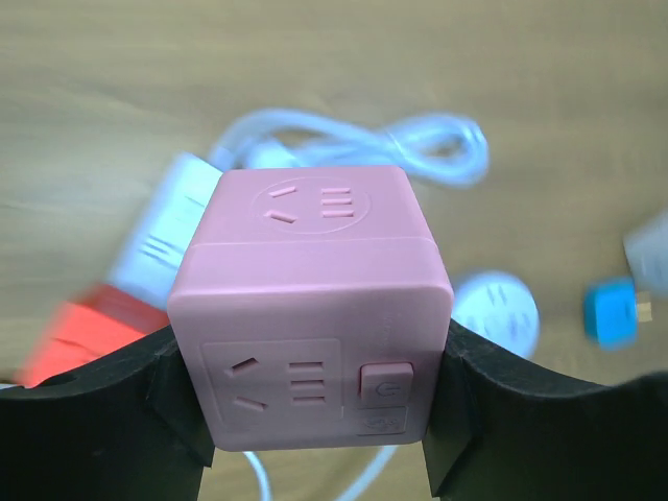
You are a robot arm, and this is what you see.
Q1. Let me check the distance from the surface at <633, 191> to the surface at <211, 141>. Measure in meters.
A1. 0.439 meters

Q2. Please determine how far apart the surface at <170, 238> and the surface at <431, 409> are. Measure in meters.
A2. 0.254 meters

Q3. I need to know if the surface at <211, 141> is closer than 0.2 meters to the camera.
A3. no

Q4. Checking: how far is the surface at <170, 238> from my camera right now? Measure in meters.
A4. 0.305 meters

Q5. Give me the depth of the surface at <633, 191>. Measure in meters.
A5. 0.440 meters

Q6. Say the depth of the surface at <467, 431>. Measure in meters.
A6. 0.078 meters

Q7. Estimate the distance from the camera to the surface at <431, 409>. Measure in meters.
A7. 0.106 meters

